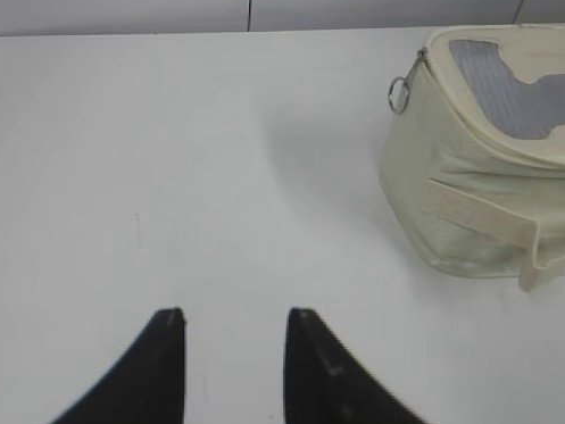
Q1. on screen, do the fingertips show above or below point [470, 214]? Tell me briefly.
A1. In the photo, the fingertips are below point [470, 214].

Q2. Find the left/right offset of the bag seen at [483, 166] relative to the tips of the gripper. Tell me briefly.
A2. 0.180m right.

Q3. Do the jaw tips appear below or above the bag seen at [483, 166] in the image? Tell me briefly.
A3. The jaw tips appear below the bag seen at [483, 166] in the image.

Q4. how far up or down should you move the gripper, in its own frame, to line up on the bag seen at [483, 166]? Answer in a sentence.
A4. It's 0.048m down in the gripper's frame.

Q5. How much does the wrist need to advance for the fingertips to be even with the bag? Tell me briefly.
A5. About 0.279m along the axis.

